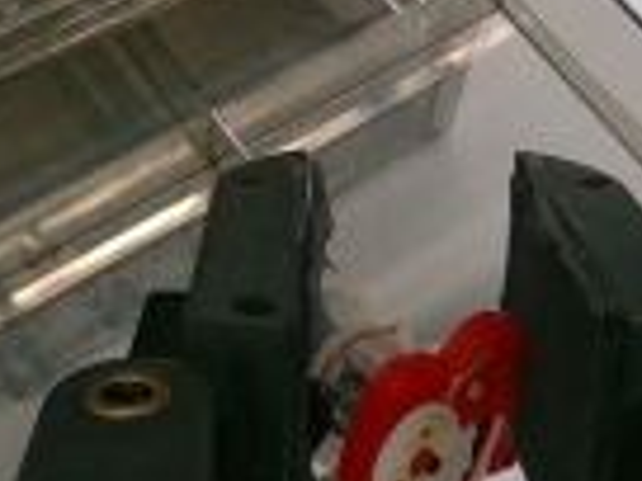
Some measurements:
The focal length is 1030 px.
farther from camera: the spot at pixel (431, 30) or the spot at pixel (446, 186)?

spot at pixel (446, 186)

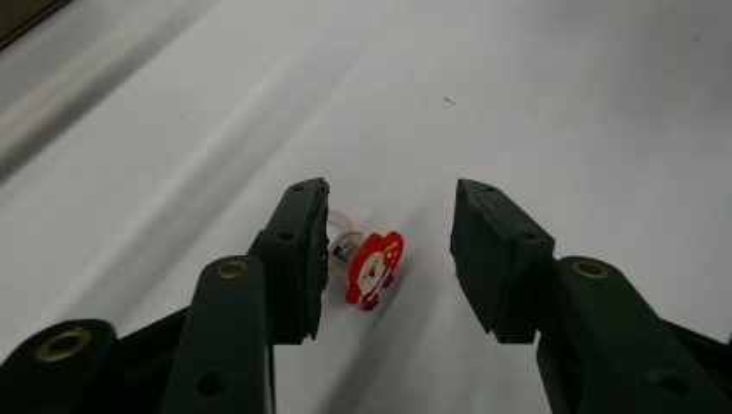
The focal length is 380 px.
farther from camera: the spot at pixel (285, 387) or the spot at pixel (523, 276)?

spot at pixel (285, 387)

